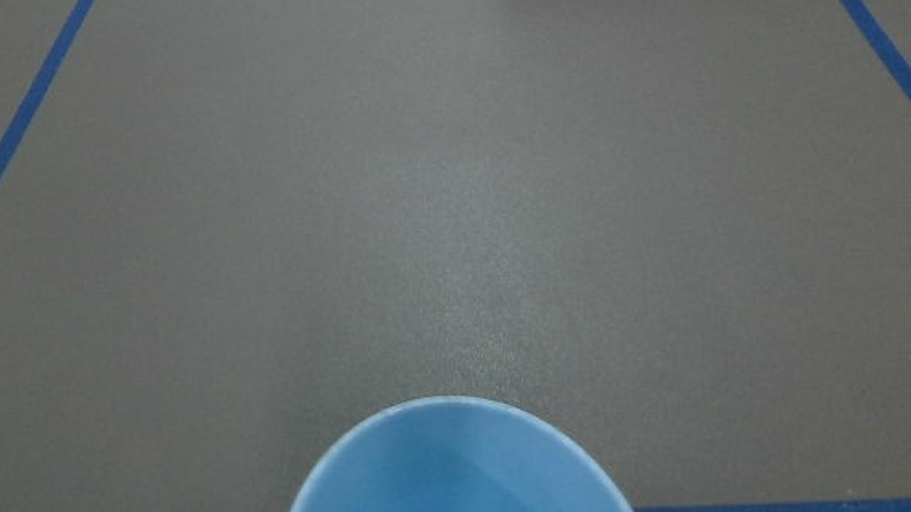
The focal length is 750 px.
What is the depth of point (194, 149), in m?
0.325
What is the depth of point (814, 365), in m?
0.231
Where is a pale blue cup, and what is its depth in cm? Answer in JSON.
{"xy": [449, 495], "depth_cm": 16.5}
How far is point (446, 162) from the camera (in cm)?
30.5
